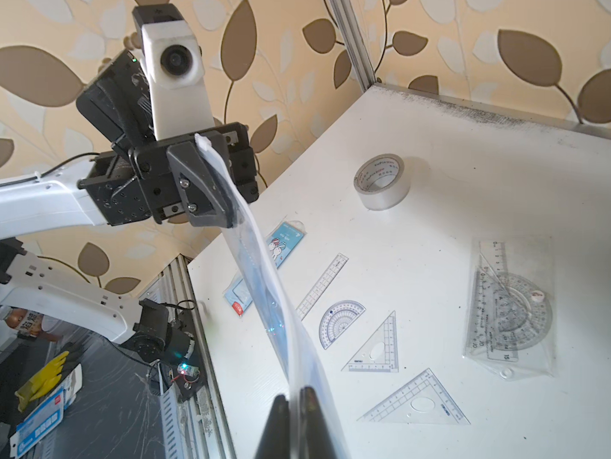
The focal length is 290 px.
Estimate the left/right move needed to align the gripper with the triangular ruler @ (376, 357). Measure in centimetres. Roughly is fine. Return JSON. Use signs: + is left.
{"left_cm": -12}

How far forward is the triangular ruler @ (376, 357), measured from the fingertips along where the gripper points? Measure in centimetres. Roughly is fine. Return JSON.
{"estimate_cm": 24}

